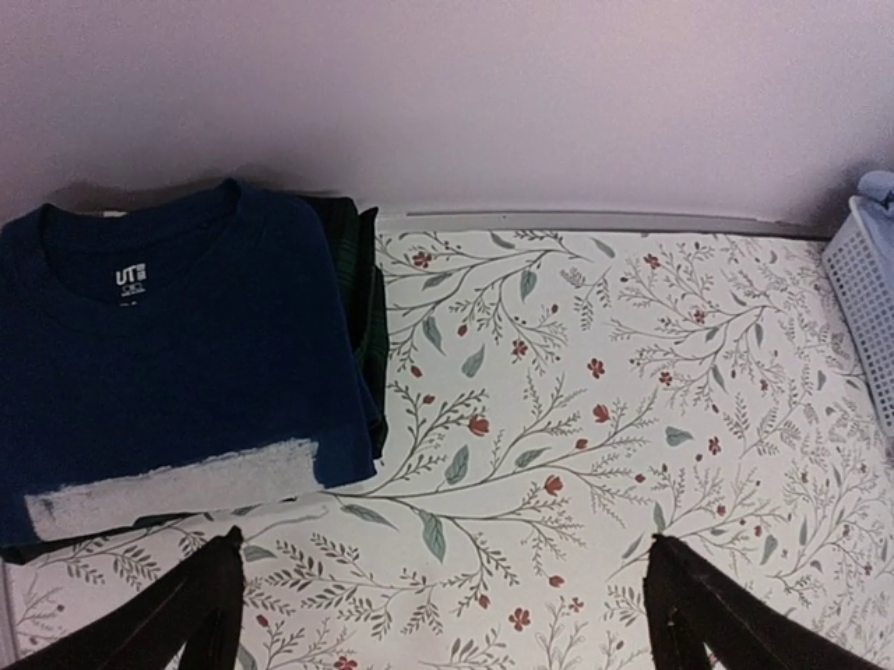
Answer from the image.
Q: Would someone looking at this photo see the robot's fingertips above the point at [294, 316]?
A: no
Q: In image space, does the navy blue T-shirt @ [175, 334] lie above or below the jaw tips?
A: above
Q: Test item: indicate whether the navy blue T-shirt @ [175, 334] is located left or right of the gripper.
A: left
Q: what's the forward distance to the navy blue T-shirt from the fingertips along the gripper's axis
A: 15.3 centimeters
